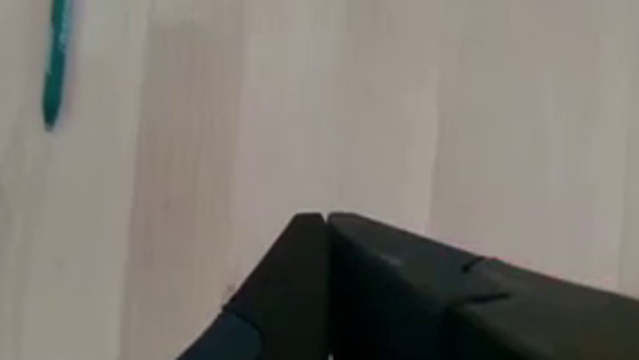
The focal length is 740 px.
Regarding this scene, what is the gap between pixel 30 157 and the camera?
1.117 feet

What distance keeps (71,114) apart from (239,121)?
8.0 centimetres

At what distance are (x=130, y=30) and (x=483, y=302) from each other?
30.7 cm

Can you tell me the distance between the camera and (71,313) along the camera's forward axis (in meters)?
0.347

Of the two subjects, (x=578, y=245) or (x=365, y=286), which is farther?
(x=578, y=245)

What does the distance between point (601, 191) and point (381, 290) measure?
0.321m

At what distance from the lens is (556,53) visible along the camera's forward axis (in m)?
0.367

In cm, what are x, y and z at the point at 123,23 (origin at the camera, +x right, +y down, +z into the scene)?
(-9.4, -7.5, 34.2)

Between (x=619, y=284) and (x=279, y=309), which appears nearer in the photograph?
(x=279, y=309)

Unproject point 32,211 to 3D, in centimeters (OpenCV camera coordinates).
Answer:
(-13.7, 1.5, 34.2)

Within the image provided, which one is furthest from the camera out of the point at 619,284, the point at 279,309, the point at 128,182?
the point at 619,284

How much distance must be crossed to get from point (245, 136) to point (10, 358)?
0.154 metres

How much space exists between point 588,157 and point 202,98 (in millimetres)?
189

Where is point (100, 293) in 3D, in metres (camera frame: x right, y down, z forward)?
(-0.105, 0.054, 0.348)

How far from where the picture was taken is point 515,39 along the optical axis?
1.196 ft

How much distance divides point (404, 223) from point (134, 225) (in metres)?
0.129

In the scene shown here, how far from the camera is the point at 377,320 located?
0.081 metres

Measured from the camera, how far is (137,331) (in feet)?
1.151

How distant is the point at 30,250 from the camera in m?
0.343

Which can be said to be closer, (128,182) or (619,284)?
(128,182)

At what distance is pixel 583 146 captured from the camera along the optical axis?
0.371 m

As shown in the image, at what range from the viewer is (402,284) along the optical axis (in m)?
0.074

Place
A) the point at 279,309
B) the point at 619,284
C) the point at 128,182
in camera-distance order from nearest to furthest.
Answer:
the point at 279,309 < the point at 128,182 < the point at 619,284
